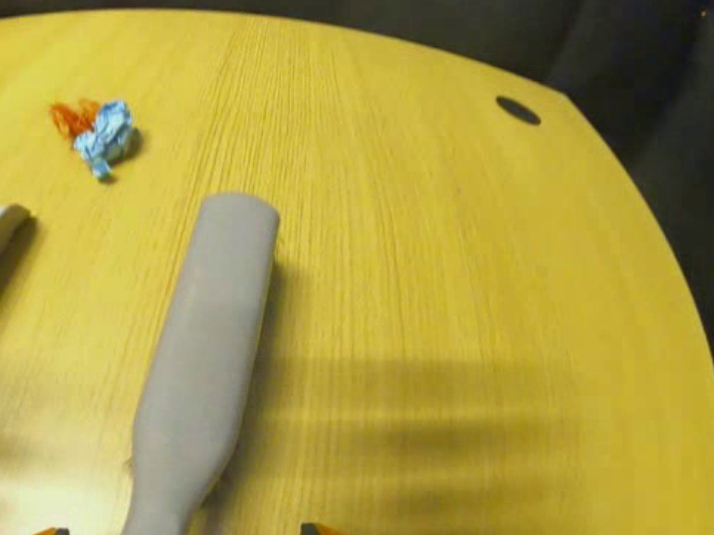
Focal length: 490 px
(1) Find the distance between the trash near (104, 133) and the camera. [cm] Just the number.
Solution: 26.4
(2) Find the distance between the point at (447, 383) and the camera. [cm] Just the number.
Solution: 24.0
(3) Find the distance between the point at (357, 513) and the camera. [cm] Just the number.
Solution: 18.3
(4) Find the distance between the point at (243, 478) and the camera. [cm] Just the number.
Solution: 17.6
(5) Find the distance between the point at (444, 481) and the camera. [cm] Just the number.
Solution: 20.6
